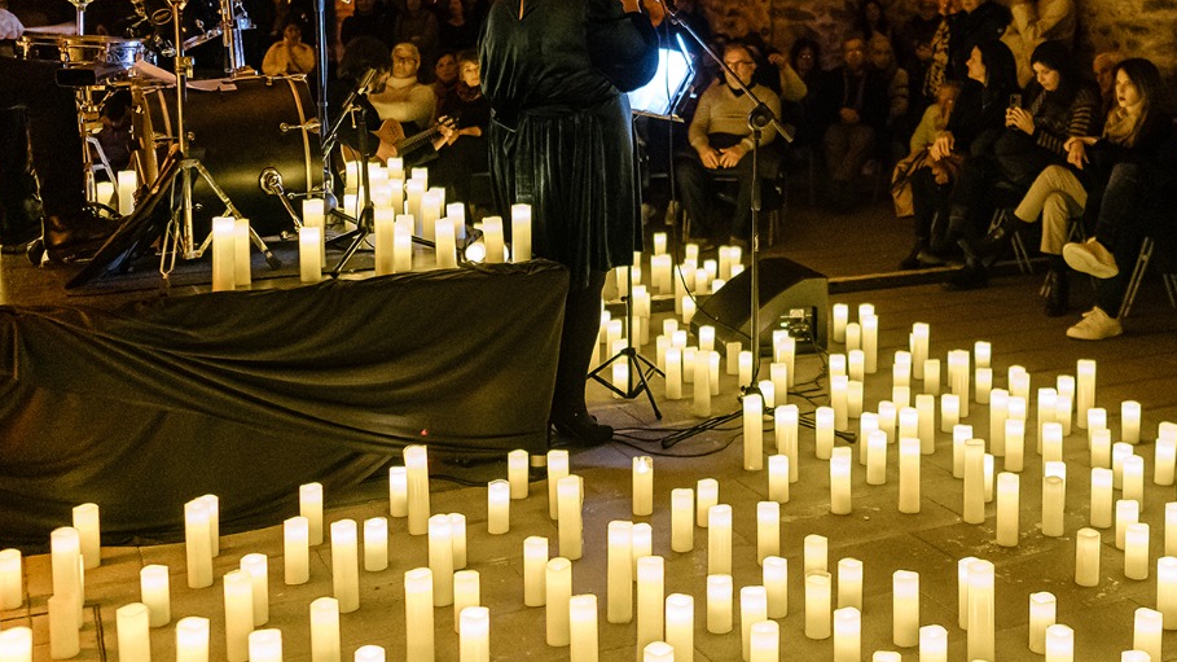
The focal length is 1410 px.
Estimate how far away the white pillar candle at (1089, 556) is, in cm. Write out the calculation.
Endpoints: (1088, 526), (1087, 587)
Real size: about 14.8 cm
Size in pixels = sqrt((1088 - 1087)^2 + (587 - 526)^2) = 61 px
Depth = focal length * real size / size in pixels = 1410 * 14.8 / 61 = 342.1 cm
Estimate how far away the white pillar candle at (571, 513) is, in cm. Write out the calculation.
Endpoints: (570, 474), (570, 559)
Real size: about 22.3 cm
Size in pixels = 559 - 474 = 85 px
Depth = focal length * real size / size in pixels = 1410 * 22.3 / 85 = 369.9 cm
